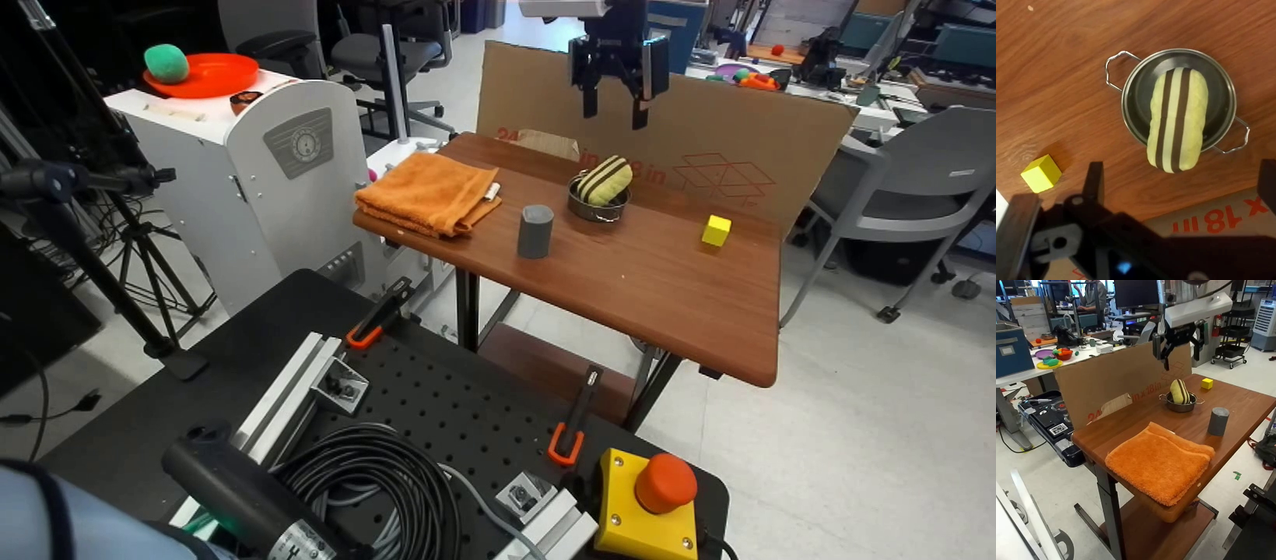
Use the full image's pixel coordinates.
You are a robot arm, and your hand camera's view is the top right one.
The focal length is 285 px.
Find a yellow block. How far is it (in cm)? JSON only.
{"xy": [1040, 174], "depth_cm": 32.5}
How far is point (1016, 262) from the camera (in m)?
0.081
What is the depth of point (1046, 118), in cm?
32.6
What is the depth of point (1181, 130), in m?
0.226
